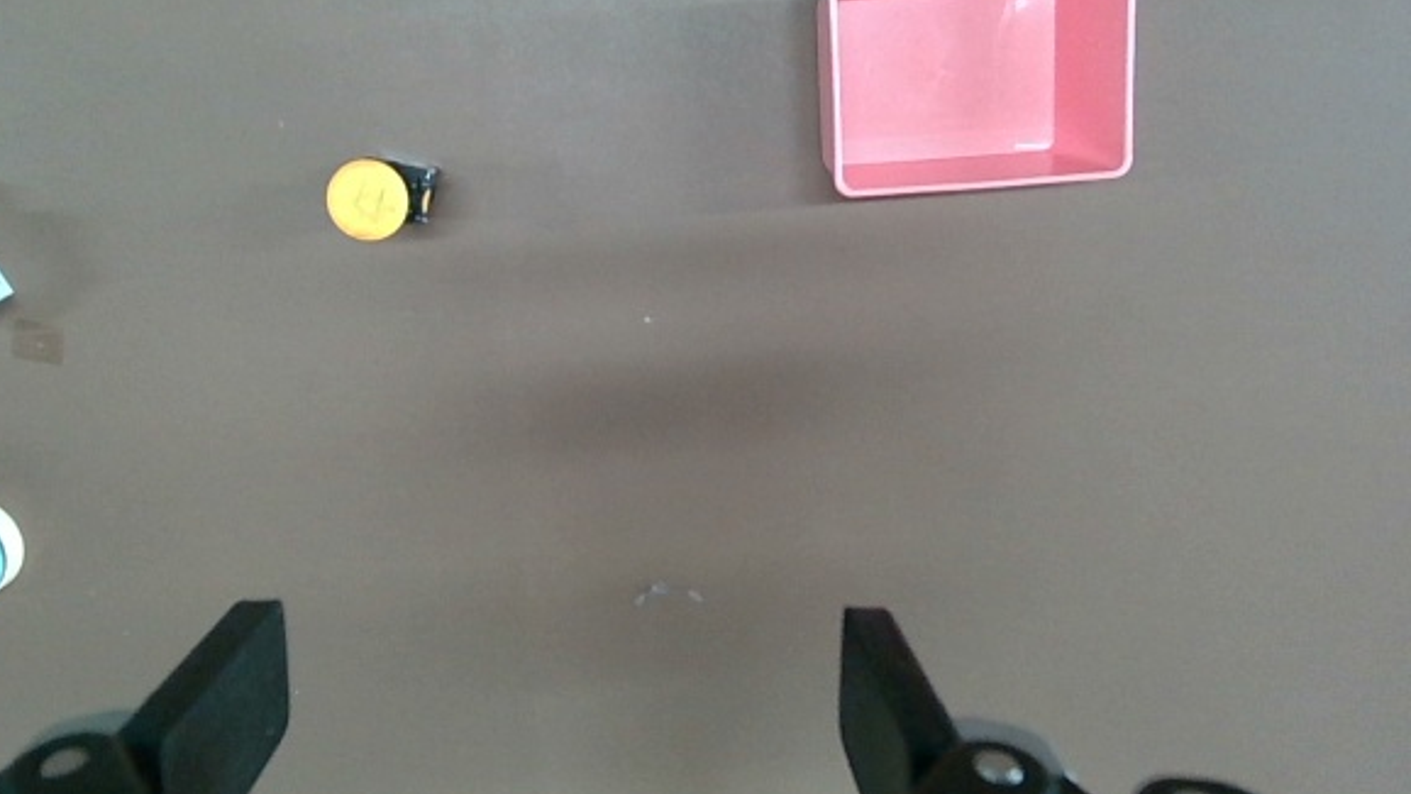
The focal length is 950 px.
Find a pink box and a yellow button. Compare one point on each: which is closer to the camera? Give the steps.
Pink box: pixel (975, 69), depth ≈ 51.3 cm
Yellow button: pixel (367, 191), depth ≈ 45.1 cm
Depths: 45.1 < 51.3
Closer to the camera: yellow button
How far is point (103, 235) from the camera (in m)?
0.533
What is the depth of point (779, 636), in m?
0.581
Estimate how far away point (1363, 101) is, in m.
0.518
